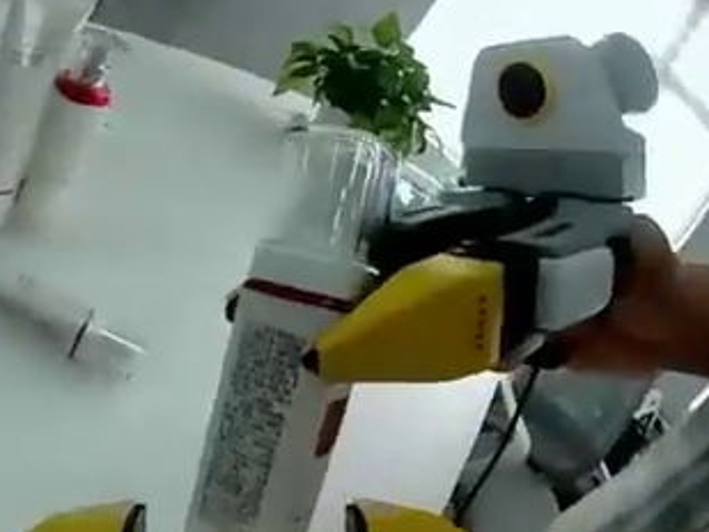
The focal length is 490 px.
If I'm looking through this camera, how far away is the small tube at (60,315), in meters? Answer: 0.252 meters
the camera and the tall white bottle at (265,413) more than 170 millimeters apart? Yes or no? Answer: No
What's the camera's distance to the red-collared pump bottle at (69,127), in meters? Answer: 0.286 meters
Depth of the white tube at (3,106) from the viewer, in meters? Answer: 0.237 meters
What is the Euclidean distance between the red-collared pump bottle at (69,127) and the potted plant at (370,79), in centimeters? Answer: 80.5 centimeters
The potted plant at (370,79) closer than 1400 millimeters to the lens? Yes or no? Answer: Yes
